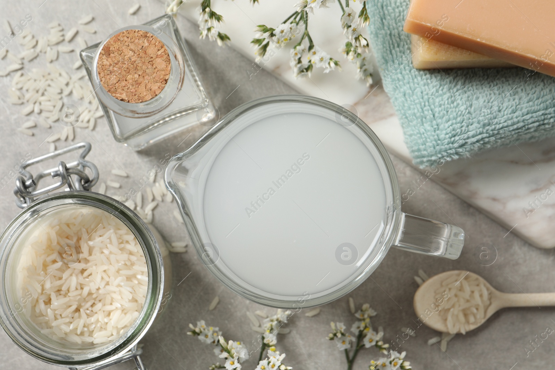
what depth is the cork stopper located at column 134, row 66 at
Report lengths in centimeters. 28 centimeters
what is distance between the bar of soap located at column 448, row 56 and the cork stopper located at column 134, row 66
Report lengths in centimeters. 16 centimeters
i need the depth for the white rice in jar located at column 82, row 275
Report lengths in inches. 11 inches
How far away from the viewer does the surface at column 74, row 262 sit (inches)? 11 inches
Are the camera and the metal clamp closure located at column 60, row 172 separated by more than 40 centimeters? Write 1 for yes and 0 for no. 0
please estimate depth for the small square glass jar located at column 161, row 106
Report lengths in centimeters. 28 centimeters
